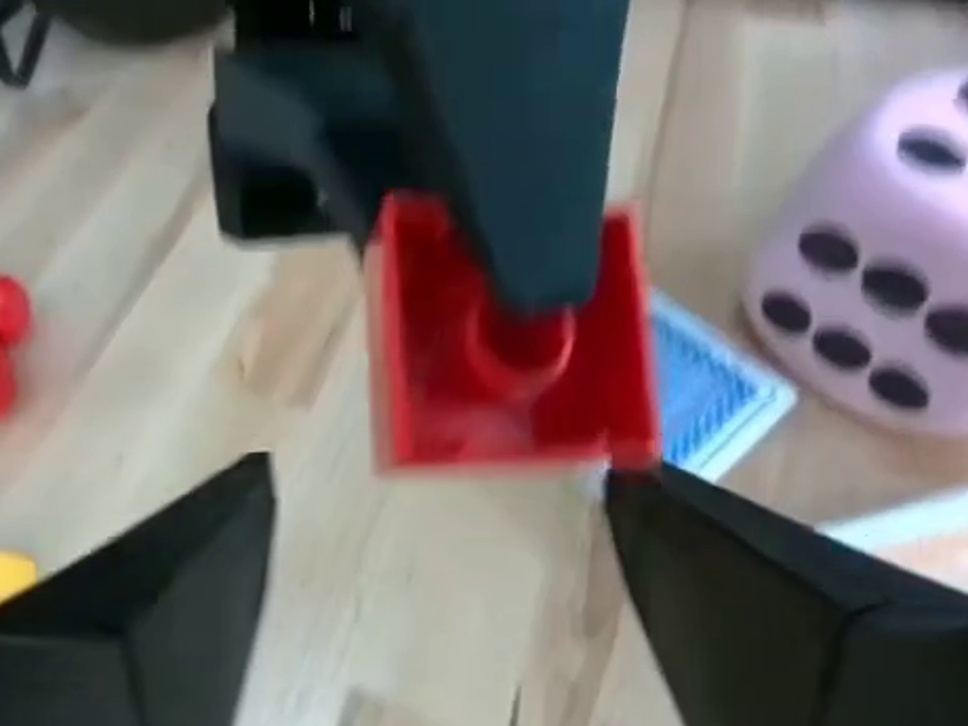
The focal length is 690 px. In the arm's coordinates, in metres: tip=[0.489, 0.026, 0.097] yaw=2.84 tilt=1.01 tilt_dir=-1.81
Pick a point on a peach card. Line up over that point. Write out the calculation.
Peach card: pixel (962, 522)
Going straight down, the gripper lands at: (455, 489)
Gap right in the image ≈ 0.138 m
Gap up in the image ≈ 0.028 m (as if seen from straight overhead; perspective puts the point's pixel below the landing spot)
Image right, in the arm's axes = (cos(yaw), sin(yaw)) = (cos(2.84), sin(2.84)) = (-0.955, 0.297)
Image up, in the arm's axes = (-sin(yaw), cos(yaw)) = (-0.297, -0.955)
Move = gap right × image right + gap up × image up = 0.138 × (-0.955, 0.297) + 0.028 × (-0.297, -0.955) = (-0.140, 0.014) m
Target = tip + move = (0.489, 0.026) + (-0.140, 0.014) = (0.349, 0.040) m
Length of the move = √((-0.140)² + 0.014²) = 0.141 m
Already lined up (within 0.02 m)? 0.141 ≥ 0.02, so no
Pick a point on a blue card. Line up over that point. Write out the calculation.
Blue card: pixel (712, 392)
Going straight down, the gripper lands at: (455, 489)
Gap right in the image ≈ 0.082 m
Gap up in the image ≈ 0.073 m
Image right, in the arm's axes = (cos(yaw), sin(yaw)) = (cos(2.84), sin(2.84)) = (-0.955, 0.297)
Image up, in the arm's axes = (-sin(yaw), cos(yaw)) = (-0.297, -0.955)
Move = gap right × image right + gap up × image up = 0.082 × (-0.955, 0.297) + 0.073 × (-0.297, -0.955) = (-0.100, -0.045) m
Target = tip + move = (0.489, 0.026) + (-0.100, -0.045) = (0.389, -0.019) m
Length of the move = √((-0.100)² + (-0.045)²) = 0.110 m
Already lined up (within 0.02 m)? 0.110 ≥ 0.02, so no
